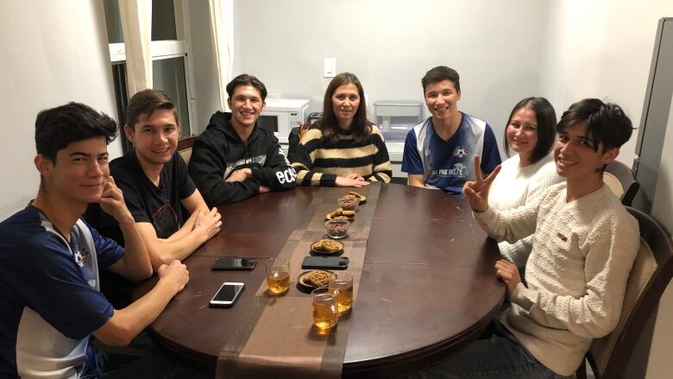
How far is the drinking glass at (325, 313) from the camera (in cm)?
120.4
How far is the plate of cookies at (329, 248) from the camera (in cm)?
160.7
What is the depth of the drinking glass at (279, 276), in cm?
138.9
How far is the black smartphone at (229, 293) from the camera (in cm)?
134.6
